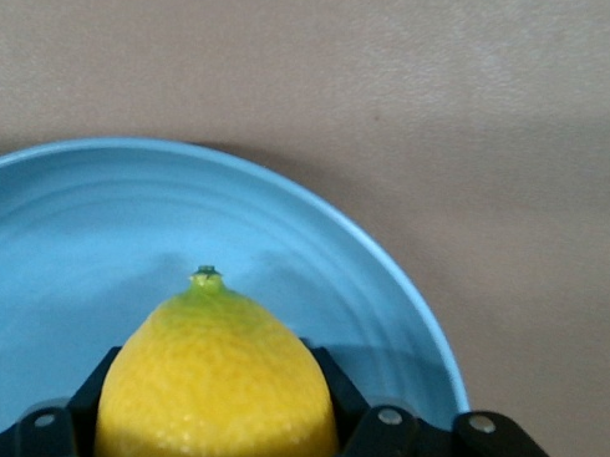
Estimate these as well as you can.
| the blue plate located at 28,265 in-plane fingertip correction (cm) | 6 to the left; 4 up |
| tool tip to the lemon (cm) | 6 |
